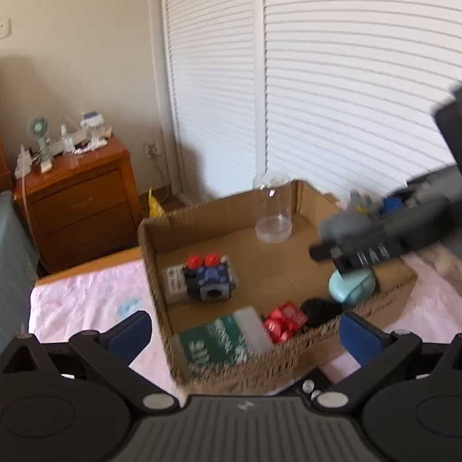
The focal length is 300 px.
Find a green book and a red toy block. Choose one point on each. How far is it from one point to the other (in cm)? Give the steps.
Green book: pixel (221, 341), depth: about 25.0 cm
Red toy block: pixel (285, 323), depth: about 26.8 cm
Gap in the image plane: about 5.9 cm
Depth gap = 26.8 - 25.0 = 1.8 cm
Distance = sqrt(gap in the image plane^2 + depth gap^2) = sqrt(5.9^2 + 1.8^2) = 6.2 cm
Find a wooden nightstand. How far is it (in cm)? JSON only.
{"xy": [82, 200], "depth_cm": 99.1}
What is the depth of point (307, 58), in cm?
55.5
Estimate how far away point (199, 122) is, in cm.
118.5
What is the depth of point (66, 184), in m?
0.920
